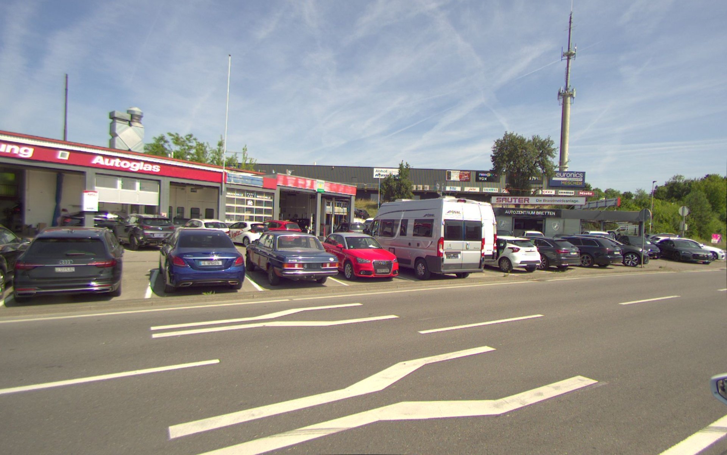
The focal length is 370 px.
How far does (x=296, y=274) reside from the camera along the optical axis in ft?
32.6

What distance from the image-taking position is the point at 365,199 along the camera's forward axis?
75.3 meters

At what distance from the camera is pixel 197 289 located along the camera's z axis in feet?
29.5

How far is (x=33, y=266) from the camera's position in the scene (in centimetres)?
702

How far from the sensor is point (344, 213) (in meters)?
43.7

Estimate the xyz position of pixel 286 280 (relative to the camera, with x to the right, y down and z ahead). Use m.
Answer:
(-2.31, 1.38, 10.72)

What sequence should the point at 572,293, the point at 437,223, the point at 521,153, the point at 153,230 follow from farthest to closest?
the point at 521,153 > the point at 153,230 > the point at 437,223 > the point at 572,293

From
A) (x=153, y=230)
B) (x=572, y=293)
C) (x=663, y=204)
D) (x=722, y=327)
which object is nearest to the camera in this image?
(x=722, y=327)

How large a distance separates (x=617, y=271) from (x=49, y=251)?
18.7m

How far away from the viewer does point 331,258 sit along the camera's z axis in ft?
33.8

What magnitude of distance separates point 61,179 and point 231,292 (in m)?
22.4

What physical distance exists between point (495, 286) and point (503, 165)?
190 feet

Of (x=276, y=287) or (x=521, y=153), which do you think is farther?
(x=521, y=153)

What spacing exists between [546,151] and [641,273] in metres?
48.9

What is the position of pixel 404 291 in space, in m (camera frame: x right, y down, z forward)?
(0.95, 1.47, 9.37)

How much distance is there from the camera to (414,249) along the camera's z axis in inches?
508

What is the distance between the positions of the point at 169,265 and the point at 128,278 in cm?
255

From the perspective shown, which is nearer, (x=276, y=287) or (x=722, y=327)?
(x=722, y=327)

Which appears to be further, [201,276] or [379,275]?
[379,275]

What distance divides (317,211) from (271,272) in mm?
22651

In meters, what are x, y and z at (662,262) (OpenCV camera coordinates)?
(17.09, 1.81, 21.54)

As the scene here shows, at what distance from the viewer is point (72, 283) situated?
23.8 ft

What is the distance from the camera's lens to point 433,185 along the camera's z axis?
79.7 m
